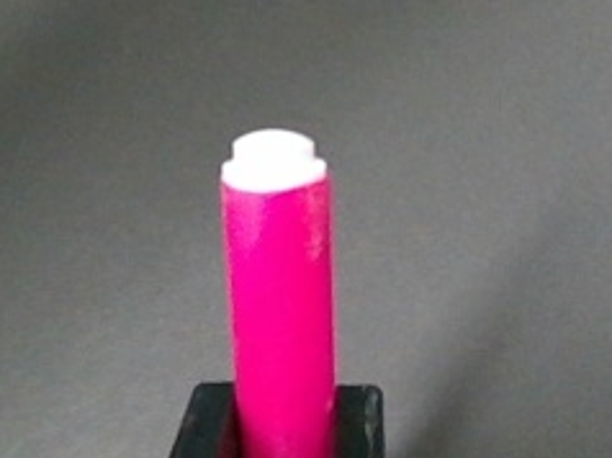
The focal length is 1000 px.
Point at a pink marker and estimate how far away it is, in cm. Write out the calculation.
Position in the image: (273, 183)
Edges: (239, 425), (329, 423)
Span in pixels = √((329 - 239)² + (425 - 423)²) = 90 px
Physical span ≈ 1.3 cm
Distance from the camera = focal length × physical span / span in pixels = 1000 × 1.3 / 90 = 14.4 cm
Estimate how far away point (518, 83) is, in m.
0.332
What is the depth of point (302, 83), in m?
0.334
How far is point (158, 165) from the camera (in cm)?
32.5
